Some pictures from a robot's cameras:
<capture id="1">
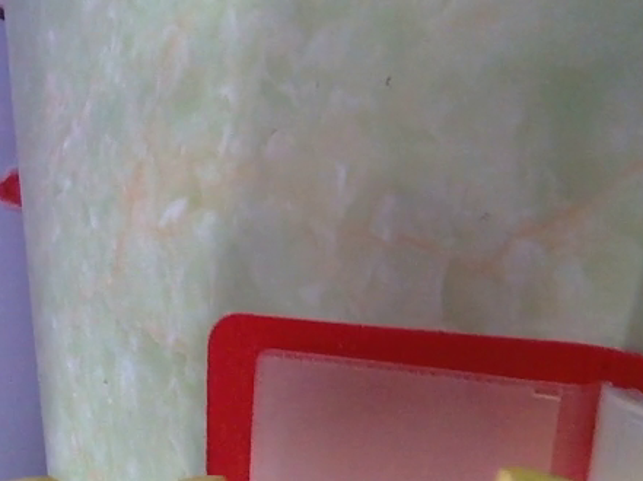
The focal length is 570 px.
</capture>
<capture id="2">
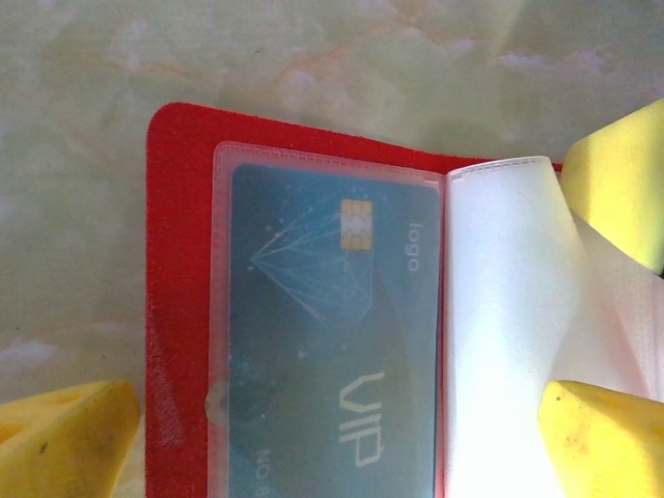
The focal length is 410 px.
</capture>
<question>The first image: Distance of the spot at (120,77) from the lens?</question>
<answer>It's about 28.4cm away.</answer>
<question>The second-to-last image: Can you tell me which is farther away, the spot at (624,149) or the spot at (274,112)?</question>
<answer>Probably the spot at (274,112).</answer>
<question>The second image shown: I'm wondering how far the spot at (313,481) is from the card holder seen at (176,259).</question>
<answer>Straight line: 5.6cm.</answer>
